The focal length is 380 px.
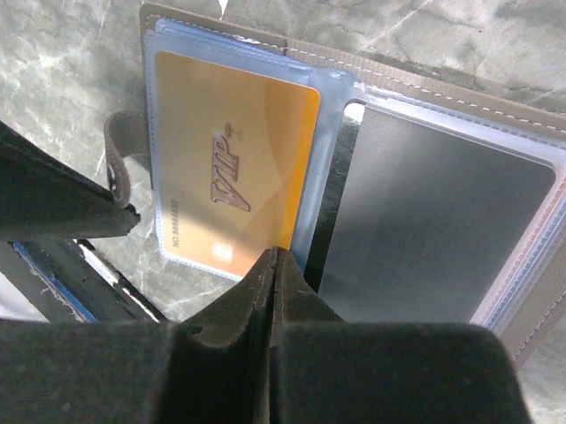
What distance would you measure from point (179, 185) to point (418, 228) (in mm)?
88

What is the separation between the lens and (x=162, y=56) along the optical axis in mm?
123

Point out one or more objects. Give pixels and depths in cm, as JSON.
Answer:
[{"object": "dark grey card", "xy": [433, 222], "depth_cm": 11.0}, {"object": "orange card", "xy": [230, 177], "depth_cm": 13.7}]

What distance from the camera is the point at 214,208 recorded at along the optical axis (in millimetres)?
147

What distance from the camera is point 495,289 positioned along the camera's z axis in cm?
11.0

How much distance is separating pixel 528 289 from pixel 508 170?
0.037m

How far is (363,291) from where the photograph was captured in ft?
0.425

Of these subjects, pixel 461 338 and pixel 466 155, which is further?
pixel 466 155

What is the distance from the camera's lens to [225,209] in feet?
0.479

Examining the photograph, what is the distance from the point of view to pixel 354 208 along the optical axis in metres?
0.119

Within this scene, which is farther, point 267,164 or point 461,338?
point 267,164

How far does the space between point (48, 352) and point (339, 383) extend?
2.4cm

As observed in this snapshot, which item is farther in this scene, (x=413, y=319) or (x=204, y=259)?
(x=204, y=259)

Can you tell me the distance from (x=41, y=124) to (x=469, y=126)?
0.706ft

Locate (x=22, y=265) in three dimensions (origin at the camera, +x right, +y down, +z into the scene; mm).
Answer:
(-197, 40, 292)

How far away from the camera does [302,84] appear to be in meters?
0.112

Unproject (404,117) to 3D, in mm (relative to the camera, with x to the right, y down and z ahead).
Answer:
(33, -26, 103)

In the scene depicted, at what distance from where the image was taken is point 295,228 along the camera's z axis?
13.7 cm
